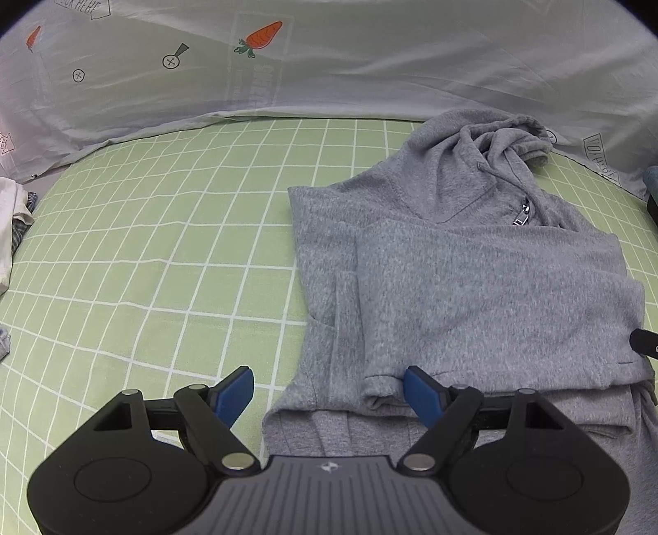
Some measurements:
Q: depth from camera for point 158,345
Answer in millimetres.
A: Roughly 205 millimetres.
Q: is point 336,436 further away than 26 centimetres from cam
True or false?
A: False
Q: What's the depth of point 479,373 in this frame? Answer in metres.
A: Depth: 0.158 metres.
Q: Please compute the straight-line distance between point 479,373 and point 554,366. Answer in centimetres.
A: Best guess: 6.0 centimetres.
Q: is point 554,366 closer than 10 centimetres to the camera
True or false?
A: False
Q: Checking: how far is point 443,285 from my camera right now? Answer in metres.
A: It's roughly 0.189 metres from the lens.
